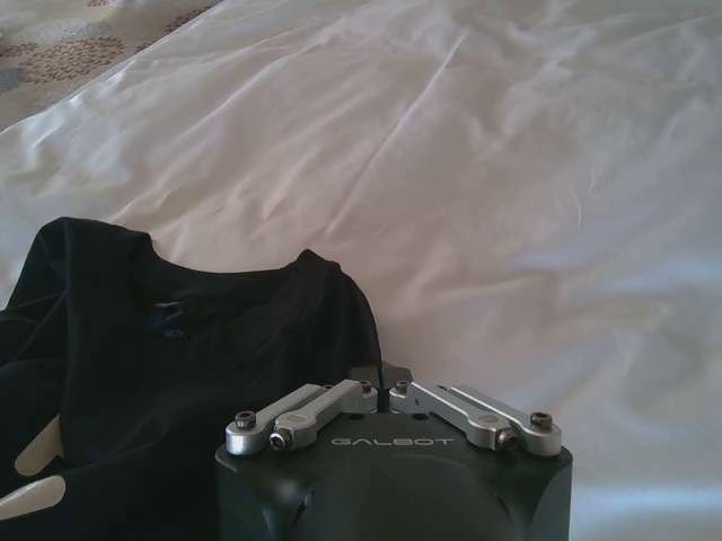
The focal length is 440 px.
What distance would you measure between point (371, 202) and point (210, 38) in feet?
1.451

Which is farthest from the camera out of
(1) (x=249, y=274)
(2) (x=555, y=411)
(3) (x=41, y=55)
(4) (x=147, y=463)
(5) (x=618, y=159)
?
(3) (x=41, y=55)

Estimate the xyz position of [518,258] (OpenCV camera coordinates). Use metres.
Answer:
(0.114, -0.011, 0.309)

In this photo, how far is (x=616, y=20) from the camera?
53.3cm

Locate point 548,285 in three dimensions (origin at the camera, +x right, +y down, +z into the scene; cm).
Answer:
(12.8, 0.8, 29.1)

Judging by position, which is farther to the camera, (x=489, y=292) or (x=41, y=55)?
(x=41, y=55)

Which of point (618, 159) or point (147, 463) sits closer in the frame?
point (147, 463)

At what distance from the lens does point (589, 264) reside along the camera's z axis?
303 millimetres

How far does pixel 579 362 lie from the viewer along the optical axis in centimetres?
25.3

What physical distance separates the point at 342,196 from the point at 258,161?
0.107m

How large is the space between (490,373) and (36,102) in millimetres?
2309

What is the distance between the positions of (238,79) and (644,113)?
0.431 meters

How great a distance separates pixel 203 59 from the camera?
57.8 centimetres

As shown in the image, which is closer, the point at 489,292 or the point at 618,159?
the point at 489,292

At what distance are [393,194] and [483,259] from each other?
0.316ft

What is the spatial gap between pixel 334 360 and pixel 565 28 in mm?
523

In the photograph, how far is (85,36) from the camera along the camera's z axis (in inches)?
93.53

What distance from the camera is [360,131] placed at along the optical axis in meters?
0.425

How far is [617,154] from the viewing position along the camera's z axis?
364 millimetres

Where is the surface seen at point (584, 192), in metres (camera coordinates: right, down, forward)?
(0.180, -0.064, 0.345)

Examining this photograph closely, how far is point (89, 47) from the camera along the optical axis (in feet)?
7.404

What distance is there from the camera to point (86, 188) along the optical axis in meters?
0.409

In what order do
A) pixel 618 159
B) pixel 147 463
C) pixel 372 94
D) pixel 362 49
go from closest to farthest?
pixel 147 463 → pixel 618 159 → pixel 372 94 → pixel 362 49
